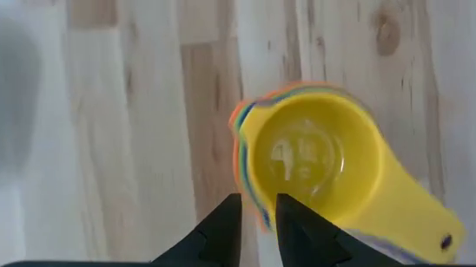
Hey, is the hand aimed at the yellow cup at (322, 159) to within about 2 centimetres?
No.
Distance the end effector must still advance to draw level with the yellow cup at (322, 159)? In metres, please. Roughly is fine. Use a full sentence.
The approach depth from the fingertips to the yellow cup at (322, 159) is about 0.07 metres.
